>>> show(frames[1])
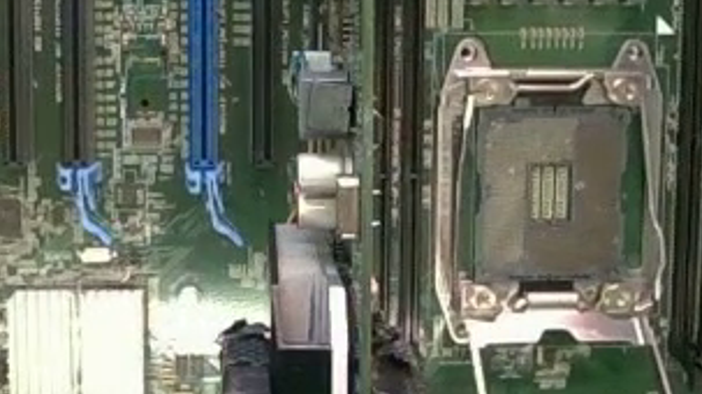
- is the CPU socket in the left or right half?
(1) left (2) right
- (2)
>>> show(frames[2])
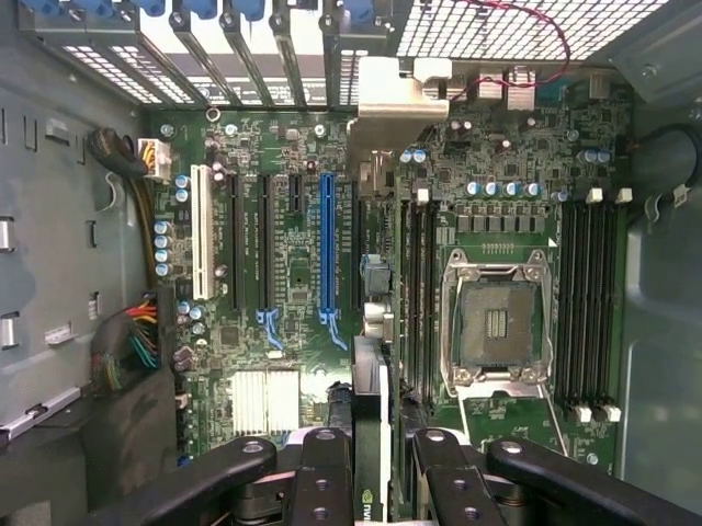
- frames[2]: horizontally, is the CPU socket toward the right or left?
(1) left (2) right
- (2)
